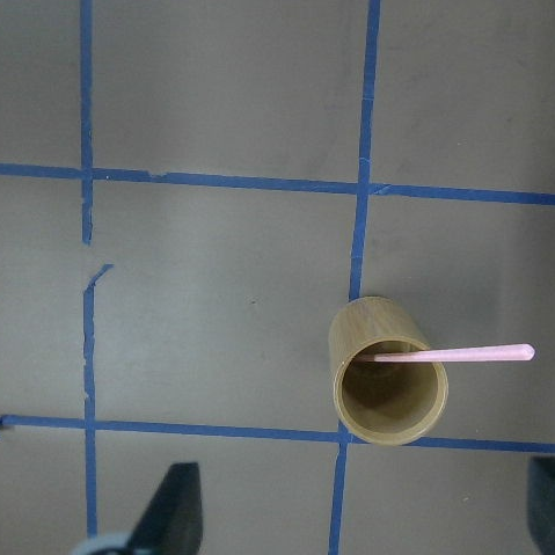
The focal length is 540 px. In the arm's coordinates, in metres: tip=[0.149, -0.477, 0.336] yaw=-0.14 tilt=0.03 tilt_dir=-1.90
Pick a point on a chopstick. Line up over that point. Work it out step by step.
Chopstick: pixel (458, 355)
Going straight down, the gripper lands at: (337, 295)
Error right in the picture: about 0.073 m
Error up in the picture: about -0.014 m
Picture right, in the arm's axes = (cos(yaw), sin(yaw)) = (cos(-0.14), sin(-0.14)) = (0.990, -0.140)
Picture up, in the arm's axes = (-sin(yaw), cos(yaw)) = (0.140, 0.990)
Move = error right * picture right + error up * picture up = 0.073 * (0.990, -0.140) + (-0.014) * (0.140, 0.990) = (0.070, -0.024) m
New position = tip + move = (0.149, -0.477) + (0.070, -0.024) = (0.219, -0.501) m
Distance to move = sqrt(0.070^2 + (-0.024)^2) = 0.074 m
Already lined up (within 0.02 m)? 0.074 >= 0.02, so no
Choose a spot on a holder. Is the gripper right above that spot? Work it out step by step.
Holder: pixel (388, 387)
Going straight down, the gripper lands at: (337, 295)
Error right in the picture: about 0.043 m
Error up in the picture: about -0.076 m
Picture right, in the arm's axes = (cos(yaw), sin(yaw)) = (cos(-0.14), sin(-0.14)) = (0.990, -0.140)
Picture up, in the arm's axes = (-sin(yaw), cos(yaw)) = (0.140, 0.990)
Move = error right * picture right + error up * picture up = 0.043 * (0.990, -0.140) + (-0.076) * (0.140, 0.990) = (0.032, -0.081) m
New position = tip + move = (0.149, -0.477) + (0.032, -0.081) = (0.181, -0.558) m
Distance to move = sqrt(0.032^2 + (-0.081)^2) = 0.087 m
Lined up (within 0.02 m)? 0.087 >= 0.02, so no
